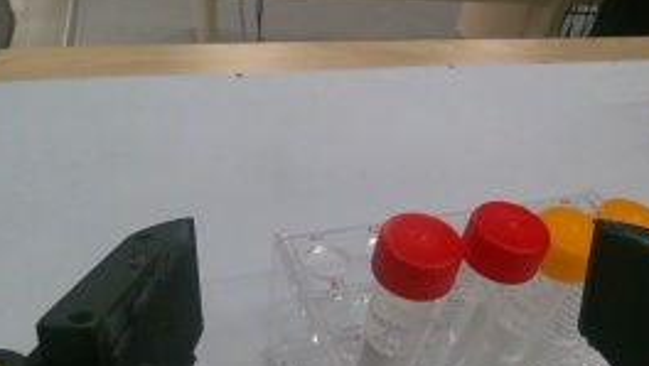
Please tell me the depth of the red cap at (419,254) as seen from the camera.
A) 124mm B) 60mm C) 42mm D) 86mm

A) 124mm

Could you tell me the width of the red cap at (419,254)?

19mm

